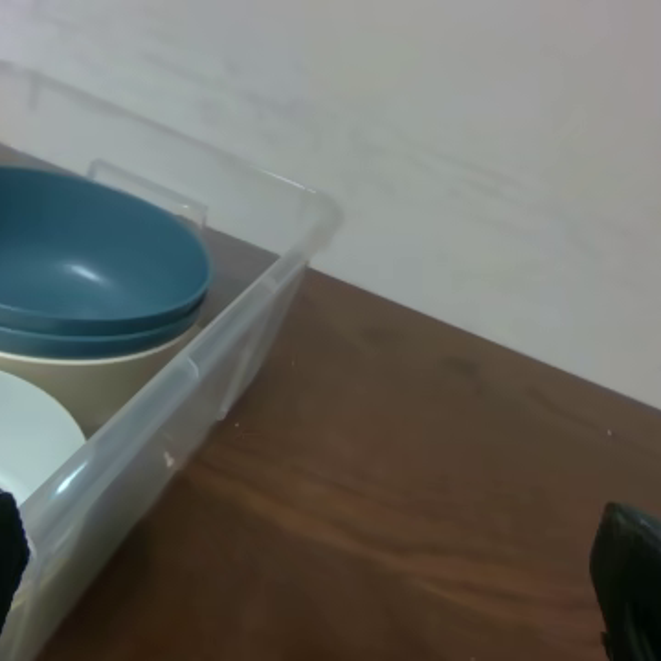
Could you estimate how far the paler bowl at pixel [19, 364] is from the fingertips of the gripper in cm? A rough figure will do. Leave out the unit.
21
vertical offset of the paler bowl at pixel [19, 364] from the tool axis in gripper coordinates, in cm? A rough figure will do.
down 5
